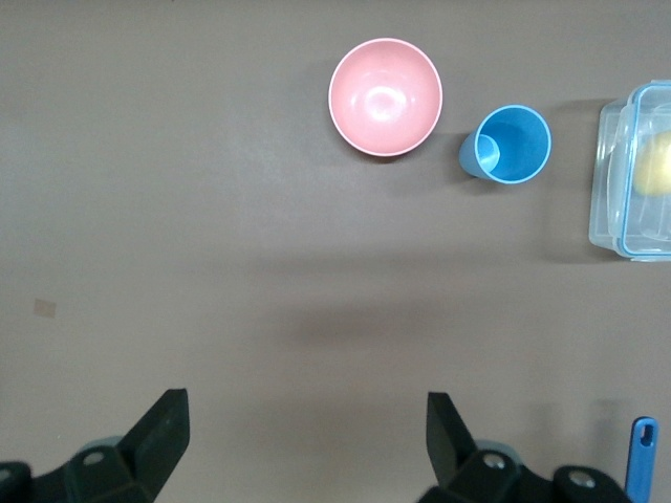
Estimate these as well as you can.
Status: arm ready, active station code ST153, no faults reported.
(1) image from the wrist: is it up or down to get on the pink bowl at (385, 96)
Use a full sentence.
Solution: In my own camera frame, to point at the pink bowl at (385, 96) I have to go up.
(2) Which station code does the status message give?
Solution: Station code ST153
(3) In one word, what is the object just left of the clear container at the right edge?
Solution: Cup
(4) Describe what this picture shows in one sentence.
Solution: A grey surface seen from above holds a pink bowl, a blue cup and a clear container with something pale yellow inside, with black gripper parts and a blue handle along the bottom edge.
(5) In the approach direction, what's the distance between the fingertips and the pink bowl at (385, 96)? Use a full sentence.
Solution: The approach-axis offset between the TCP and the pink bowl at (385, 96) is 38.1 centimeters.
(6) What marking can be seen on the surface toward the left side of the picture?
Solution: There is a small, faint tan rectangular patch on the surface.
